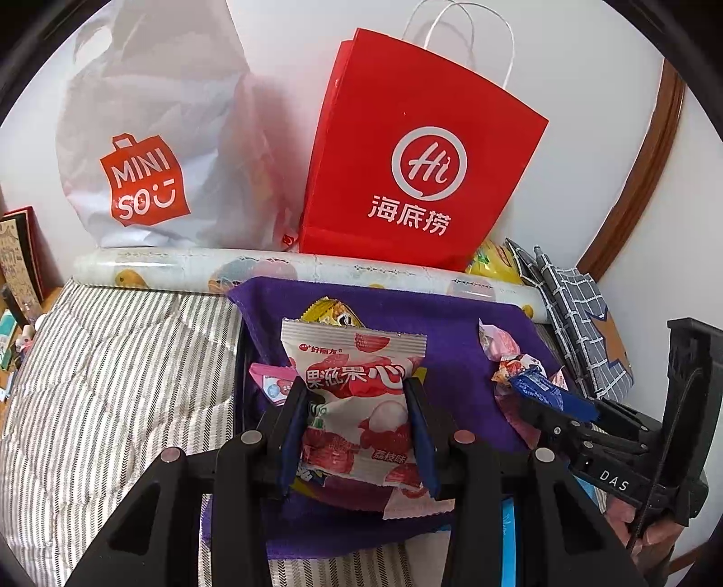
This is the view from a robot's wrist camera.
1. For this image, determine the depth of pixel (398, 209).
Approximately 28.6 centimetres.
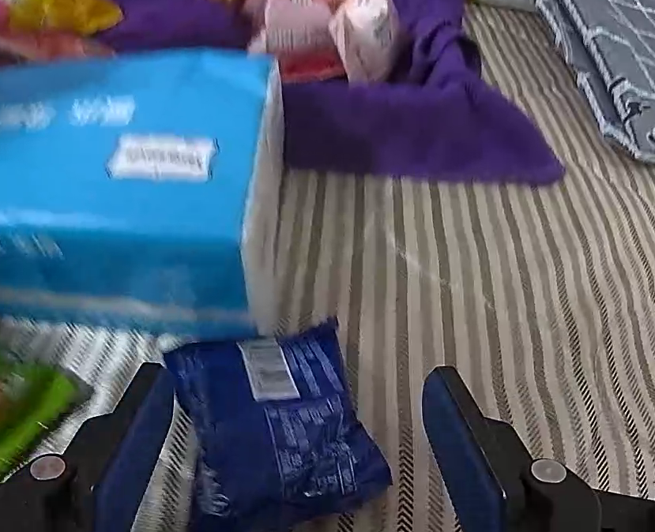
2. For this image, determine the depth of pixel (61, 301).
Approximately 13.3 centimetres.
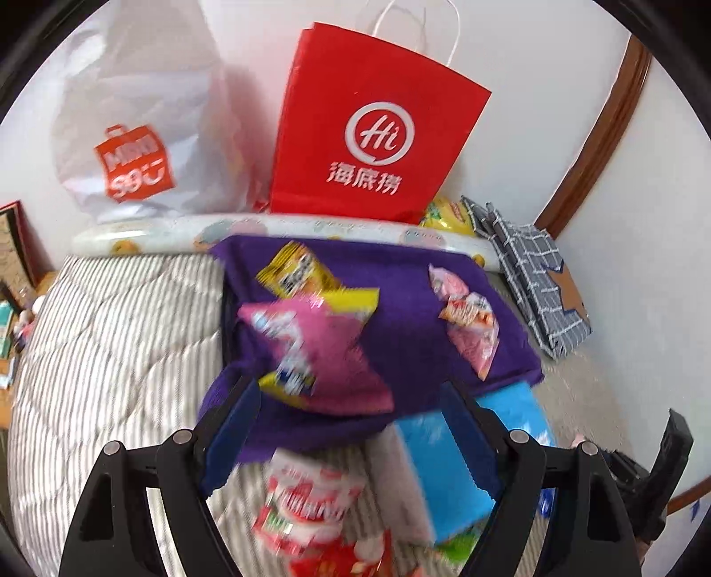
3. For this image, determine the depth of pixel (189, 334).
Approximately 21.3 centimetres.
